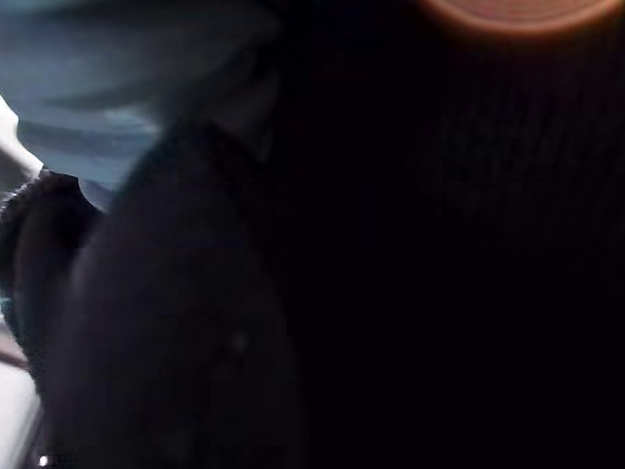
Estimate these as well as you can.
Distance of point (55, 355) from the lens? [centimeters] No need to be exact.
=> 8 centimeters
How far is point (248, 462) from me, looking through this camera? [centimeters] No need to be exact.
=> 7 centimeters
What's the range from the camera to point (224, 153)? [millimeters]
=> 82 millimeters
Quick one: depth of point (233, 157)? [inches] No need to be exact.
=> 3 inches
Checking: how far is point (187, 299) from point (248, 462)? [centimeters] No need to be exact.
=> 4 centimeters
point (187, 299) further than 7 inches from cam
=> Nope
